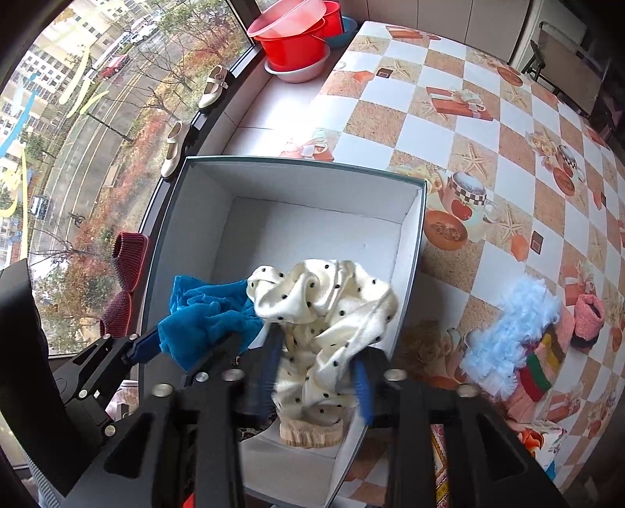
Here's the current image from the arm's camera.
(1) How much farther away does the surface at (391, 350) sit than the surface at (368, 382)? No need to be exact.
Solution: 6 cm.
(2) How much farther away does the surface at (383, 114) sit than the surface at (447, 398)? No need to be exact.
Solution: 18 cm.
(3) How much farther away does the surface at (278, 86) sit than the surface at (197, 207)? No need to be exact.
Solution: 73 cm.
